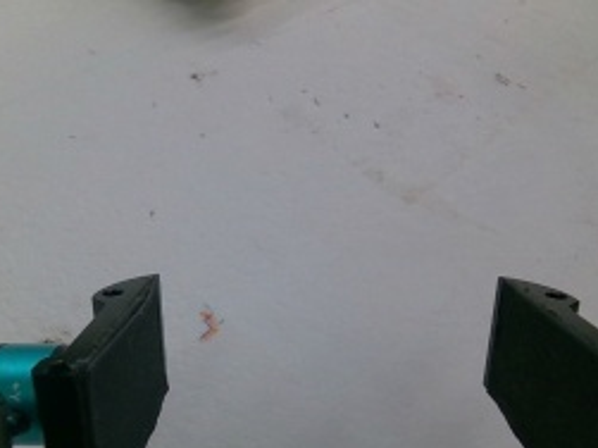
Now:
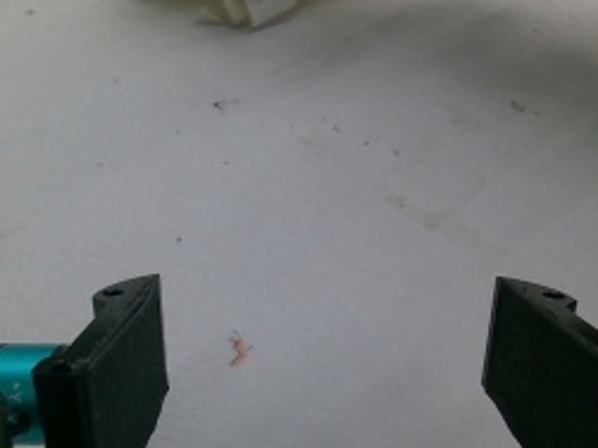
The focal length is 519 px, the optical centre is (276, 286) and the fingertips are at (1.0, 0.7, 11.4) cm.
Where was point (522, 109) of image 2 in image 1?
[507, 82]
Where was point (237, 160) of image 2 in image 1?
[214, 133]
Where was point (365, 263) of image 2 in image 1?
[342, 237]
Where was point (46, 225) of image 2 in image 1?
[16, 198]
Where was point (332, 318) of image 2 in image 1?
[307, 292]
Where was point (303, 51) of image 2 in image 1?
[285, 22]
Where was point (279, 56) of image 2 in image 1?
[260, 26]
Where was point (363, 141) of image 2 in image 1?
[343, 114]
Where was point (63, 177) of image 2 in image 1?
[34, 150]
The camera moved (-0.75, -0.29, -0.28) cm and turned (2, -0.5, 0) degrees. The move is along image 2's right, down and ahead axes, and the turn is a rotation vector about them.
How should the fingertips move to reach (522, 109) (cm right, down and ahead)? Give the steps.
Same point in image 1: (507, 82)
Lens distortion: small
Corrected for the turn = (507, 82) rotated by (-2, 0.5, 0) degrees = (509, 102)
Shift in x = 509 - 522 = -13 px
Pixels from centre = 509 - 276 = 233 px
Depth = (focal length * move right - pixels from centre * move ahead) / shift = (519 * (-0.75) - 233 * (-0.28)) / (-13) = (-389.25 - (-65.24)) / (-13) = -324.01 / (-13) = 24.9 cm
Right of the camera = (x - centre x) * depth / focal length = (522 - 276) * 24.9 / 519 = 11.8 cm
Down from the camera = (y - centre y) * depth / focal length = (109 - 286) * 24.9 / 519 = -8.5 cm
Offset = (right, down, depth) - fingertips = (11.8, -8.5, 24.9) - (1.0, 0.7, 11.4) = (10.8, -9.2, 13.5) cm
Would closing now pinch that exact spot? no
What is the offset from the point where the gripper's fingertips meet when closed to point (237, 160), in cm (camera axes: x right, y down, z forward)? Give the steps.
Same point in image 1: (214, 133)
Lens distortion: small
Corrected for the turn = (214, 133) rotated by (-2, 0.5, 0) degrees = (219, 153)
Shift in x = 219 - 237 = -18 px
Pixels from centre = 219 - 276 = -57 px
Depth = (focal length * move right - pixels from centre * move ahead) / shift = (519 * (-0.75) - (-57) * (-0.28)) / (-18) = (-389.25 - 15.96) / (-18) = -405.21 / (-18) = 22.5 cm
Right of the camera = (x - centre x) * depth / focal length = (237 - 276) * 22.5 / 519 = -1.7 cm
Down from the camera = (y - centre y) * depth / focal length = (160 - 286) * 22.5 / 519 = -5.5 cm
Offset = (right, down, depth) - fingertips = (-1.7, -5.5, 22.5) - (1.0, 0.7, 11.4) = (-2.7, -6.2, 11.1) cm
Would closing now pinch that exact spot? no
